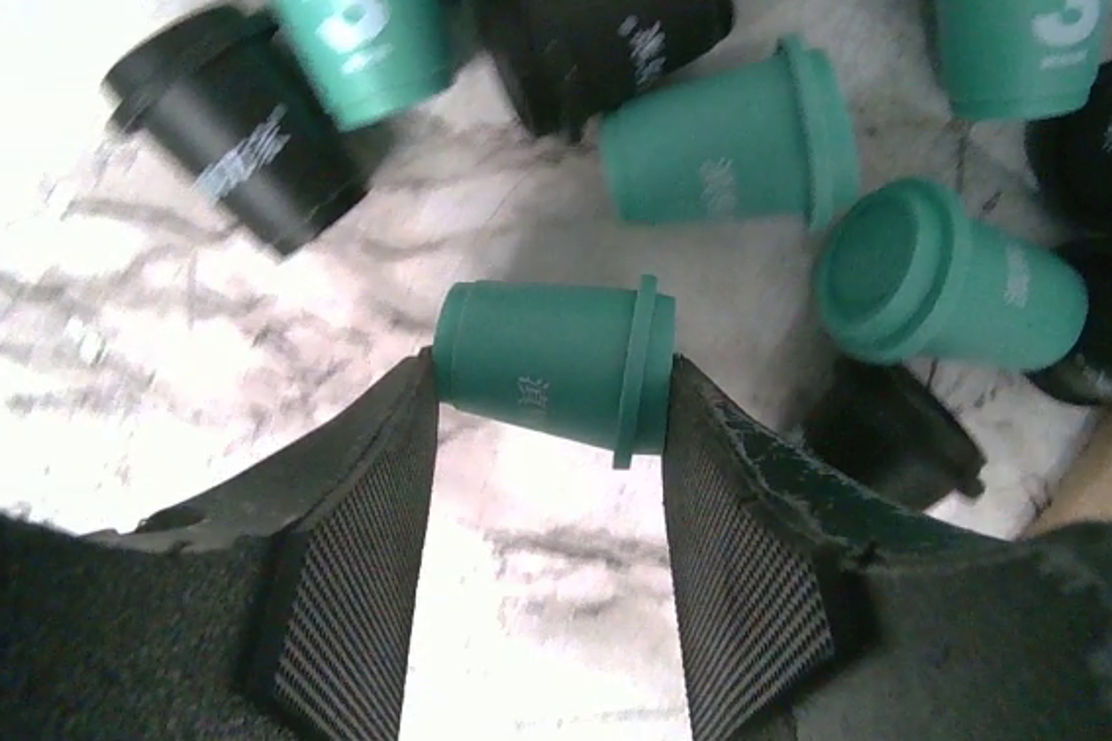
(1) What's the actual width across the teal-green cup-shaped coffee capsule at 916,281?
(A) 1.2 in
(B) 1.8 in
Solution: A
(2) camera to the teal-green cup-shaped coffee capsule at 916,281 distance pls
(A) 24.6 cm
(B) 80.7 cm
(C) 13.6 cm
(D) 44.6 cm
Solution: C
